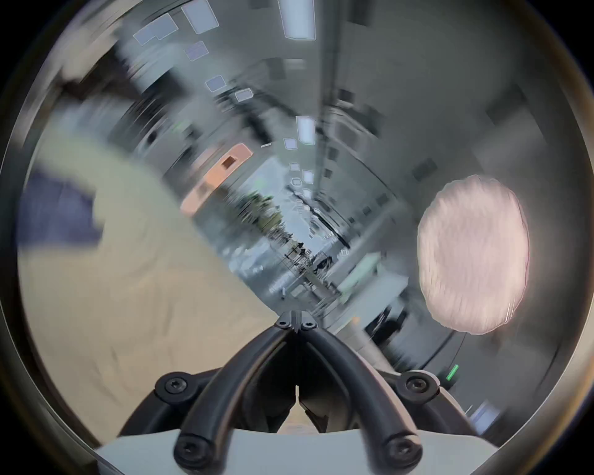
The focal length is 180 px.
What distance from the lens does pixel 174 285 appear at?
1.739ft

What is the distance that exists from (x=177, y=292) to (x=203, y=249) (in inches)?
18.96

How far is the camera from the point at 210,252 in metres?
1.03

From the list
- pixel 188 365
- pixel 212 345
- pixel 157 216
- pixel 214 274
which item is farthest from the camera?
pixel 214 274

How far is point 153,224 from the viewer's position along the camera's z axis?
61.2 cm

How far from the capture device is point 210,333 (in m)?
0.54

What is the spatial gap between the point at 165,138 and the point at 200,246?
2320mm

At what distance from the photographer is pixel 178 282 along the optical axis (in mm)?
564

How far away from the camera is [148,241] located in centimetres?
51.9

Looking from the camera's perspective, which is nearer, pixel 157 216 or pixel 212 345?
pixel 212 345

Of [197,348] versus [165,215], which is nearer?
[197,348]

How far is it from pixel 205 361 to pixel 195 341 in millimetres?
74

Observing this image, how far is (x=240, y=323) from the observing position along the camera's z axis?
0.80 m

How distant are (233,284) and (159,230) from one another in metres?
0.57

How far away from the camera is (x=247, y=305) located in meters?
1.01

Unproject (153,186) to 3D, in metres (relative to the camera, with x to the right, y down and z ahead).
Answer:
(-0.851, -0.302, 0.781)

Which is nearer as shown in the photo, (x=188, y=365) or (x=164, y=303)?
(x=188, y=365)

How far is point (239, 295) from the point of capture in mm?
1014

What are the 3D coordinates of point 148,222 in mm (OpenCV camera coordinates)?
(-644, -66, 582)

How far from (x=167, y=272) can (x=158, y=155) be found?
261.4 cm

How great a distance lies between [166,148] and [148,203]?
2255 mm

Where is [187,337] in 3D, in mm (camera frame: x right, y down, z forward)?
(-346, 316, 424)

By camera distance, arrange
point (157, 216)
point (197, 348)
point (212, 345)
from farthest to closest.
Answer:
point (157, 216) → point (212, 345) → point (197, 348)
